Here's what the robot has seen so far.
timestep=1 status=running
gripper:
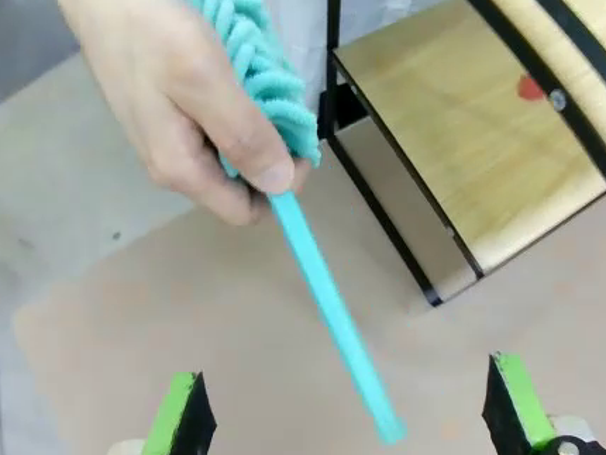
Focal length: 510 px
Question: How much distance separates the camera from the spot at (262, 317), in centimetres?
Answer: Approx. 48.3 cm.

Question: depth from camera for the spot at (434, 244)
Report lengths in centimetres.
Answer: Approx. 49.6 cm.

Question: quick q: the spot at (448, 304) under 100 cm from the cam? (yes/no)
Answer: Yes.

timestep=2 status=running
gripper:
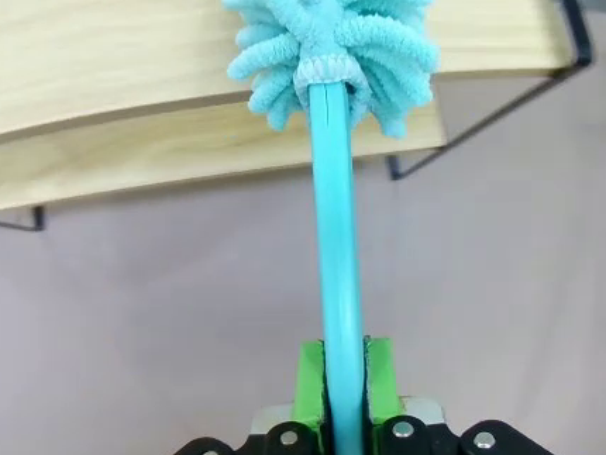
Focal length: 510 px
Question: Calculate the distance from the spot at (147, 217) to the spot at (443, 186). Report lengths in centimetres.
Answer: Approx. 32.6 cm.

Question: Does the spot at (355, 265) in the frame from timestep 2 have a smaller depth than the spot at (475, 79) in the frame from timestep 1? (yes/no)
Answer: Yes.

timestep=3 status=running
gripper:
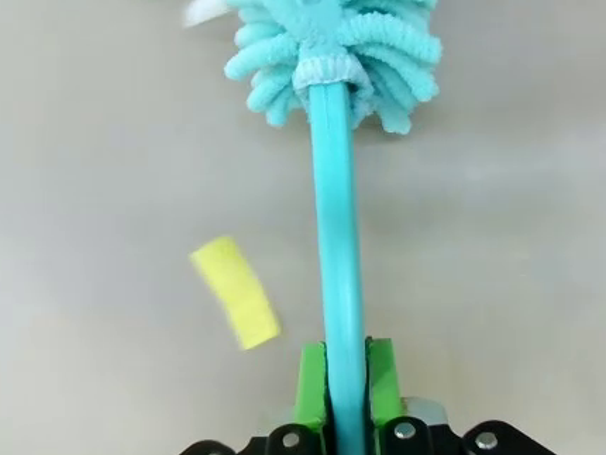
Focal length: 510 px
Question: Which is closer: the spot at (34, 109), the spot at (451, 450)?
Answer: The spot at (451, 450).

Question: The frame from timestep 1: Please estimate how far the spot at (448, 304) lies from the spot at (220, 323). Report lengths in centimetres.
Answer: Approx. 22.0 cm.

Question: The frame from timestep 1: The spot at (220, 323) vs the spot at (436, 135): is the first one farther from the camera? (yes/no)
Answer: Yes.

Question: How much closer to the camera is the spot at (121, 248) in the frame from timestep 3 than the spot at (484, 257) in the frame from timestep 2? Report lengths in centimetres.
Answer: 31.3 cm.

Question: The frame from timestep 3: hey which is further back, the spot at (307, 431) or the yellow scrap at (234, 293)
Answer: The yellow scrap at (234, 293).

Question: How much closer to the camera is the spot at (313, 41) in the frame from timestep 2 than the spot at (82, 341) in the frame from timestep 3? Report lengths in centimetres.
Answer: 13.3 cm.

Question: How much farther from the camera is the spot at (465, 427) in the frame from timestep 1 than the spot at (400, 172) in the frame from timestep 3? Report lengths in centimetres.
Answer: 23.1 cm.

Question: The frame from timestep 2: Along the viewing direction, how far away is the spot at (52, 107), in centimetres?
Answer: Approx. 19.3 cm.

